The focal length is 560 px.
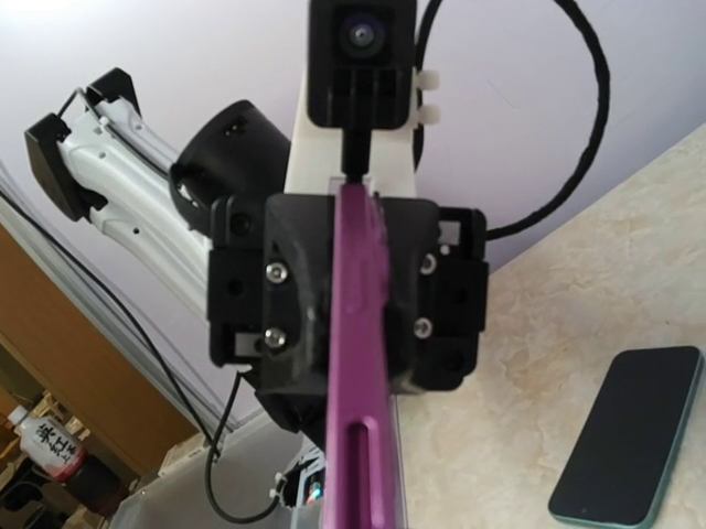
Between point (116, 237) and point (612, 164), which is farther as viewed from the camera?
point (612, 164)

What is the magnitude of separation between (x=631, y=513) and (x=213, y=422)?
2.044ft

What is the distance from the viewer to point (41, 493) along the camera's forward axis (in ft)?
9.390

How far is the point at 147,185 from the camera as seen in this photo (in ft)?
1.183

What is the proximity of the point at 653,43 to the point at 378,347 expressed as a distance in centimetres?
69.4

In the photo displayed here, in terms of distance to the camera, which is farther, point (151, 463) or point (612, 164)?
point (151, 463)

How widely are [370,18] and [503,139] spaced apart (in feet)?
1.708

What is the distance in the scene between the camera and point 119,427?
156.1 centimetres

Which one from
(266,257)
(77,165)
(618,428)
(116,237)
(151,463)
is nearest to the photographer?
(266,257)

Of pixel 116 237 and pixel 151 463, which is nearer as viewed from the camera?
pixel 116 237

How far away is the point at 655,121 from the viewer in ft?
2.087

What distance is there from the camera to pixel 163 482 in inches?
31.54

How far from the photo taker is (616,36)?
604mm

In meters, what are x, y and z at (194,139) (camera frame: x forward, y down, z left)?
(0.263, -0.061, 0.074)

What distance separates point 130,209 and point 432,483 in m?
0.319

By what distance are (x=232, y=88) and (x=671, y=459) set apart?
56.4 cm

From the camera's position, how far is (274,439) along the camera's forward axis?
0.694m

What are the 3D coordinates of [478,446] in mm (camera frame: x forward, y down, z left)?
(441, 149, -107)

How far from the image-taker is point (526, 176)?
671 mm

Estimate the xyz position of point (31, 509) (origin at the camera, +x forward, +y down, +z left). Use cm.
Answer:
(284.6, 141.8, 182.9)

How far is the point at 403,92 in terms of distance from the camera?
18.4cm

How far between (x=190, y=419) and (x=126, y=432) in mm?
959

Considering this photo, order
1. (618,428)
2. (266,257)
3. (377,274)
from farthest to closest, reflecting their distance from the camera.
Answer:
(618,428), (266,257), (377,274)
